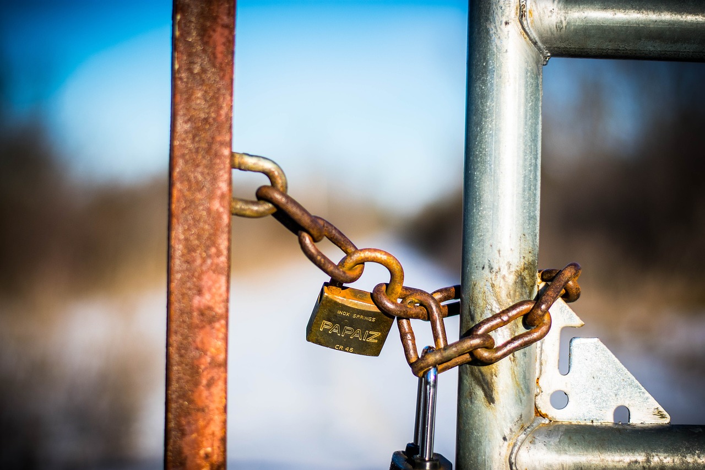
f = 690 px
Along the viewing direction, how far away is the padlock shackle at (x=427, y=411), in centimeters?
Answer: 37.4 centimeters.
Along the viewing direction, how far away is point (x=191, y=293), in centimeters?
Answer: 32.9 centimeters.
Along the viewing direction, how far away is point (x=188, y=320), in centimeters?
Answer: 32.9 centimeters.
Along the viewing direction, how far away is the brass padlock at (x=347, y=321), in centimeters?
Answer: 39.0 centimeters.
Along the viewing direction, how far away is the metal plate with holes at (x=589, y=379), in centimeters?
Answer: 39.8 centimeters.
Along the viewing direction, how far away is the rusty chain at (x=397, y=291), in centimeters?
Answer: 37.3 centimeters.
